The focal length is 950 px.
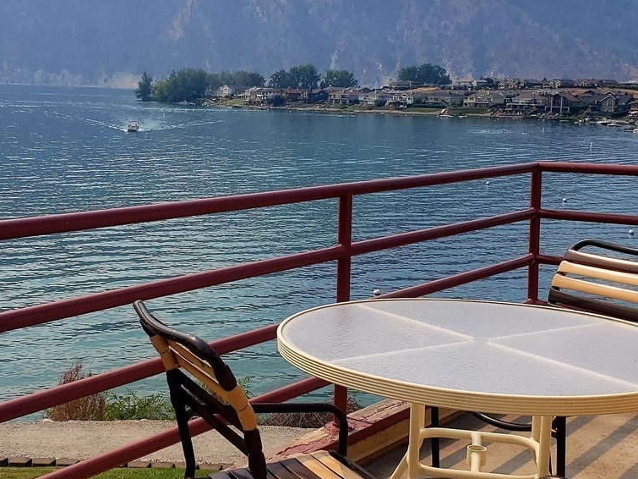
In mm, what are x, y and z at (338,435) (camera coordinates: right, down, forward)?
(69, 727, 3560)

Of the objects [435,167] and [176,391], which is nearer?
[176,391]

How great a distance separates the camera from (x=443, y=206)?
5448 cm

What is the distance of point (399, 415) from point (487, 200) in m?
55.9

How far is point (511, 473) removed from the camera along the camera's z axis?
4007 mm

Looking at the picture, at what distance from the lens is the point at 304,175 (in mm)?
64078

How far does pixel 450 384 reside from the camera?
2.42m

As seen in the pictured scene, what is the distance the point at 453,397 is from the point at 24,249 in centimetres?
3732

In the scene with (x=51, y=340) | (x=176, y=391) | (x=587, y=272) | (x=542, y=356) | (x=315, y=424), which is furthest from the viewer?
(x=51, y=340)

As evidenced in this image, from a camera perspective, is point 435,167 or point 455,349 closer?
point 455,349

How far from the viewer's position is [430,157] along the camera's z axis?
74.1 m

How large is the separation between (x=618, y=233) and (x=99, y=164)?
3731cm

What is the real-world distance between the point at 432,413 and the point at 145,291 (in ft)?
5.45

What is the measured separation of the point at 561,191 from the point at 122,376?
65422 mm

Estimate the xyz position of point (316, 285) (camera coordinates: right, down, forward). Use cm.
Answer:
(-11, 153, 3164)

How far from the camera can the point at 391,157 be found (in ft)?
249

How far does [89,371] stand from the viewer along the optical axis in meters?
20.7

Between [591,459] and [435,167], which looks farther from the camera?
[435,167]

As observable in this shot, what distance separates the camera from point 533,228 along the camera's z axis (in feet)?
17.7

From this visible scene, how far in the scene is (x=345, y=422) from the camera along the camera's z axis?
9.58 ft

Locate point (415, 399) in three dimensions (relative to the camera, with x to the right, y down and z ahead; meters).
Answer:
(0.24, 0.39, 2.38)

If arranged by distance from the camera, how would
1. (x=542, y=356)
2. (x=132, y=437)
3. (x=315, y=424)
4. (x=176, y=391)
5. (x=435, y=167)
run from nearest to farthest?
(x=176, y=391) < (x=542, y=356) < (x=132, y=437) < (x=315, y=424) < (x=435, y=167)

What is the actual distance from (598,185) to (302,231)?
1284 inches
